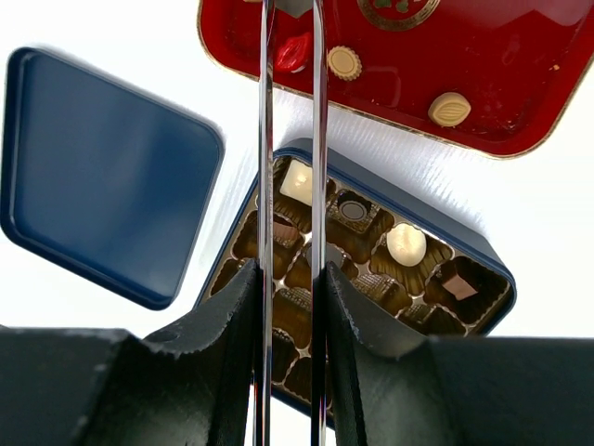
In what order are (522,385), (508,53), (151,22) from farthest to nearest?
(151,22) → (508,53) → (522,385)

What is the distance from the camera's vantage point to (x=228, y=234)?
0.249 meters

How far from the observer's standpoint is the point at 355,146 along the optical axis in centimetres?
26.7

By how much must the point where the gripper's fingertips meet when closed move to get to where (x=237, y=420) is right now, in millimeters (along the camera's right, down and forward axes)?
(-11, 26, -68)

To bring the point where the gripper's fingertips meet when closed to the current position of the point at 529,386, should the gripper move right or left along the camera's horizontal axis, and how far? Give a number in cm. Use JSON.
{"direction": "right", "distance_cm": 2.3}

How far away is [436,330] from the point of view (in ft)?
0.923

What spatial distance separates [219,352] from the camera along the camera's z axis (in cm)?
6.3

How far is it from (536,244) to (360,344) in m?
0.263

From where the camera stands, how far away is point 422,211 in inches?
9.48

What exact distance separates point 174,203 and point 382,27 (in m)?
0.210

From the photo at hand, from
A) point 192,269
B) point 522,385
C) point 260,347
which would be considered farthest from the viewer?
point 192,269

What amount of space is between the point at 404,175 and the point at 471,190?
0.049 m

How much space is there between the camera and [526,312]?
28.7 centimetres

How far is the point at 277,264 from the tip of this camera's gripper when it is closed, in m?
0.123

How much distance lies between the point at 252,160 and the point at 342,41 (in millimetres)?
107

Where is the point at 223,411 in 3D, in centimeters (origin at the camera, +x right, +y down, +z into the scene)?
(-1.4, 3.5, 6.7)

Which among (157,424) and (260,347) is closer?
(157,424)

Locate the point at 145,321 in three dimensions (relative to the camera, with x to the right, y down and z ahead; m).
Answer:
(-0.155, 0.100, 0.365)

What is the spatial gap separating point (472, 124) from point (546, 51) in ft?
0.189

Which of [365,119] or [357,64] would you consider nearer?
[357,64]

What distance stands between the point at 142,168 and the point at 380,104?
0.199m

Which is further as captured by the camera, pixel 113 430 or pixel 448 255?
pixel 448 255

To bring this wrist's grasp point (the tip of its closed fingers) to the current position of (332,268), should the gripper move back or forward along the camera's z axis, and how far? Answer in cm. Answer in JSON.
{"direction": "back", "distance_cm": 2.1}

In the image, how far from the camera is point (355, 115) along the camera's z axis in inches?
10.21

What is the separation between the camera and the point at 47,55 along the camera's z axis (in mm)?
282

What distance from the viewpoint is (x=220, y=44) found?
24.9 centimetres

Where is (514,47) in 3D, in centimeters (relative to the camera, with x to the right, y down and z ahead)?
(13.6, -11.0, 22.6)
